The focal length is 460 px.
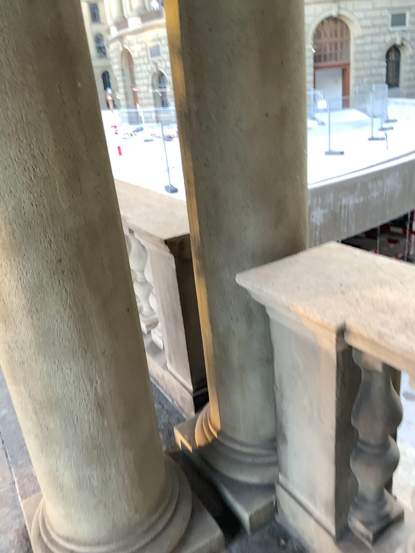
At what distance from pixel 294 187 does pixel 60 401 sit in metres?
0.93

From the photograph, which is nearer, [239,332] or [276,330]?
[276,330]

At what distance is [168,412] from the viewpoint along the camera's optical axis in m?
2.28

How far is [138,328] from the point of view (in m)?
1.33

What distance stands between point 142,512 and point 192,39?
1443mm

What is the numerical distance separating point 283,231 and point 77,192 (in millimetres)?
664

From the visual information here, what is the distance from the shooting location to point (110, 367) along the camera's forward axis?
4.18ft

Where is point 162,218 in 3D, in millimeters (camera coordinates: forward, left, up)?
(1997, 193, 228)

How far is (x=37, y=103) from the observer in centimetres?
99

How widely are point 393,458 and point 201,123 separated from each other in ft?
3.63

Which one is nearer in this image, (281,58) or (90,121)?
(90,121)

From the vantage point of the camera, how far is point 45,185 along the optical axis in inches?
41.1

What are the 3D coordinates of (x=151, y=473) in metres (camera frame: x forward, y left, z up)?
(1.49, 0.18, -0.66)

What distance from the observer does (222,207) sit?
142 centimetres

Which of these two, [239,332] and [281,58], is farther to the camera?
[239,332]

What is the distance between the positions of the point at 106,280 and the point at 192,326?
773 millimetres

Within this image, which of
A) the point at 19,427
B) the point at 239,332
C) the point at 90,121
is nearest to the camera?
the point at 90,121

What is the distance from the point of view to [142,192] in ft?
7.31

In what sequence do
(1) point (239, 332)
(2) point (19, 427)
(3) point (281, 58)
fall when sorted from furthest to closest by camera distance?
(1) point (239, 332), (2) point (19, 427), (3) point (281, 58)

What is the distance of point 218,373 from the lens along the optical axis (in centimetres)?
176

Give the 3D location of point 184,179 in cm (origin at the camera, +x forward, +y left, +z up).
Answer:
(149, 7, 30)

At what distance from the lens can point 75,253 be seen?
1.12m

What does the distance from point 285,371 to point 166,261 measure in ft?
2.67
